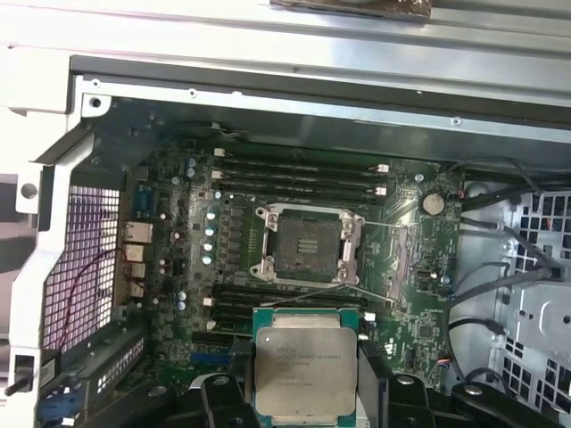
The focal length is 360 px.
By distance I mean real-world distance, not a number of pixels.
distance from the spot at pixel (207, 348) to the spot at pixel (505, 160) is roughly 315 mm
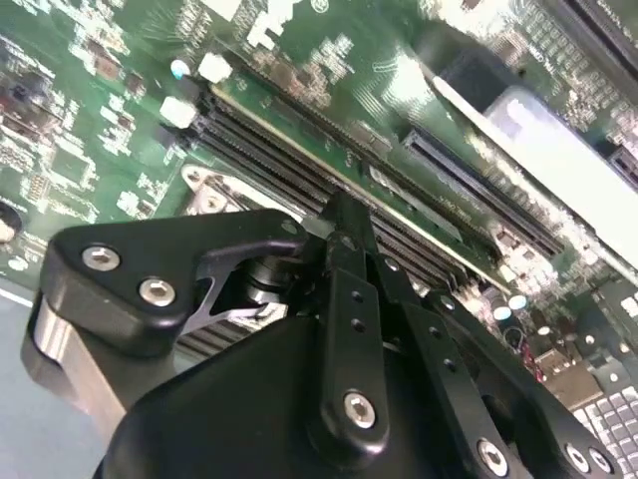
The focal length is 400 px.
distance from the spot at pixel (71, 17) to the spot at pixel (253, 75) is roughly 66 mm
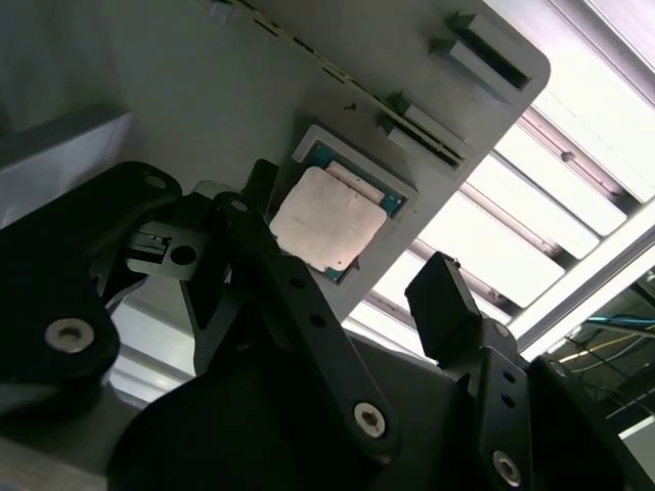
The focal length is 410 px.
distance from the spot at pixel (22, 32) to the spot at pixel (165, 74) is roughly 57 mm
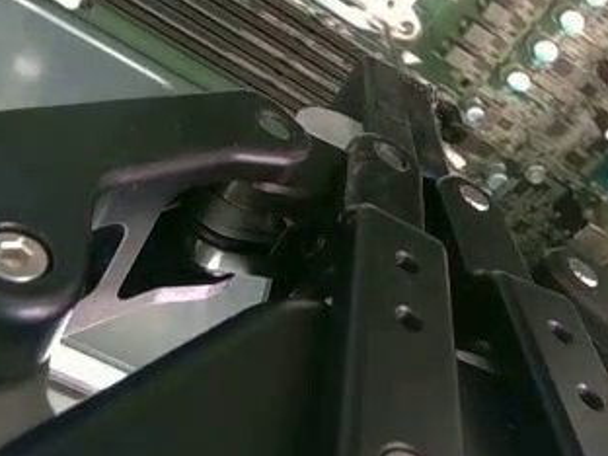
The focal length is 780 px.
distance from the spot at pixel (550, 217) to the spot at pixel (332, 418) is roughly 275 mm
